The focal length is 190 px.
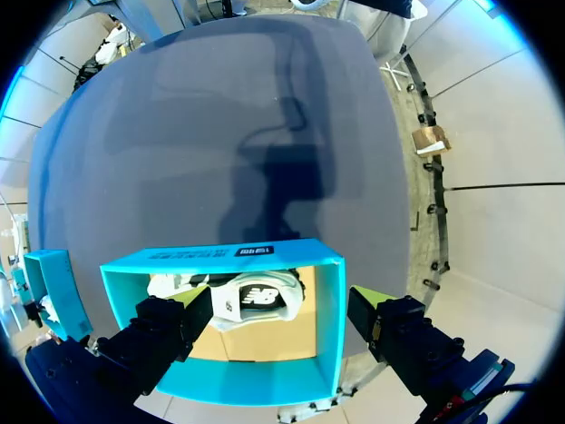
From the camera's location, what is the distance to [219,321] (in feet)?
0.799

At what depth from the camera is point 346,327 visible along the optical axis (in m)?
0.367

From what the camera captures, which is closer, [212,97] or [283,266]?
[283,266]

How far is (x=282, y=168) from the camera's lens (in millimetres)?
351

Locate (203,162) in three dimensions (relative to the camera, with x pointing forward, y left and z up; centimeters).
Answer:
(34.0, 15.2, 9.7)

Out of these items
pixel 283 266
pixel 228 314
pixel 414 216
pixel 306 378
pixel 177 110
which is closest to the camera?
pixel 283 266

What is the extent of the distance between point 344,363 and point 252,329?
1.476 m

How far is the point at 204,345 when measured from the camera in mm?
341

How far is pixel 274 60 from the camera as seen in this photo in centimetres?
34.4

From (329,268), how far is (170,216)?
309mm

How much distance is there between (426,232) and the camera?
1.220 meters

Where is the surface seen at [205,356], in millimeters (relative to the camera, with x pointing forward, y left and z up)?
(340, 187, -349)

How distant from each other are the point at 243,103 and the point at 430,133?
4.599ft

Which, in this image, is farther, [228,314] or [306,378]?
[306,378]

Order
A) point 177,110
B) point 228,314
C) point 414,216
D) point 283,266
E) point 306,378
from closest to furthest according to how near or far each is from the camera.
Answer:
1. point 283,266
2. point 228,314
3. point 306,378
4. point 177,110
5. point 414,216

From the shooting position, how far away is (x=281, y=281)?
264 mm

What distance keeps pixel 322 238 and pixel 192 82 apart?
451mm

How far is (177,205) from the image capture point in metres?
0.338

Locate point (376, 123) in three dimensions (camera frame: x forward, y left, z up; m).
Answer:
(0.364, -0.213, 0.200)

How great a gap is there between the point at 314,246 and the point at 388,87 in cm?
162.9

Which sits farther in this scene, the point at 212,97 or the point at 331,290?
the point at 212,97

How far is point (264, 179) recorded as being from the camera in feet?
1.146

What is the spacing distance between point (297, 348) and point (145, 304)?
1.349 ft
